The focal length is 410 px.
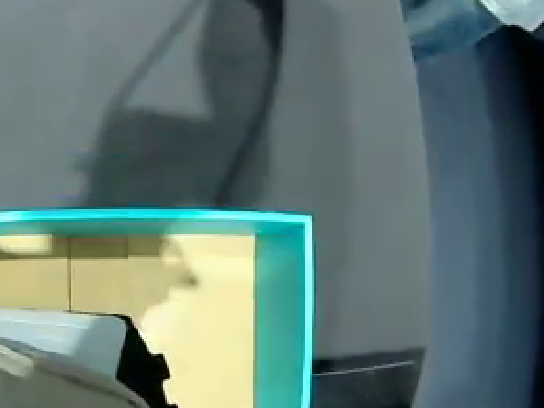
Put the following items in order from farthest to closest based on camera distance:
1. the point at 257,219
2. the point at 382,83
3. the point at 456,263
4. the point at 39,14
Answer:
1. the point at 456,263
2. the point at 382,83
3. the point at 39,14
4. the point at 257,219

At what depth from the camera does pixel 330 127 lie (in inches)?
21.19

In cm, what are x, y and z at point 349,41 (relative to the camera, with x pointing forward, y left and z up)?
(57.6, -12.2, 25.0)

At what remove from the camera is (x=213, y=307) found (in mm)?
446

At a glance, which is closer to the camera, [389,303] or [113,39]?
[113,39]

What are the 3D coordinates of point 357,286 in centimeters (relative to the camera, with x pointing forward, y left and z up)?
(52.3, -11.4, -10.5)

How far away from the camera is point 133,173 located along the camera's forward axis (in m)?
0.438

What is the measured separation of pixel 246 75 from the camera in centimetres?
50.6

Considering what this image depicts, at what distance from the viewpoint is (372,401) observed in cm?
51.2

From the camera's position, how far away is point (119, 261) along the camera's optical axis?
41.6 centimetres

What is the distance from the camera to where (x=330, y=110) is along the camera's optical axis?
54.3 cm

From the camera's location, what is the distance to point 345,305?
1.682 feet

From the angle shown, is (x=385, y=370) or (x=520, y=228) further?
(x=520, y=228)

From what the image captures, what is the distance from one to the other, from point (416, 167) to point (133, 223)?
1.414 feet

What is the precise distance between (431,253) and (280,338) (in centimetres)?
30.5

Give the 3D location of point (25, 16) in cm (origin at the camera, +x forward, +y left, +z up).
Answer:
(41.6, 29.5, 26.5)

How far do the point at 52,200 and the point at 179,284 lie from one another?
0.172 meters

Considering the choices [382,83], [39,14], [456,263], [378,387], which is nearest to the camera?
[39,14]

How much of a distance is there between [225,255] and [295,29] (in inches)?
13.22

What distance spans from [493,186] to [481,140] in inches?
8.67

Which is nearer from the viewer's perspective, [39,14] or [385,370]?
[39,14]

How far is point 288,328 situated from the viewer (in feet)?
1.243

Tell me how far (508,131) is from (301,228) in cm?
197.6
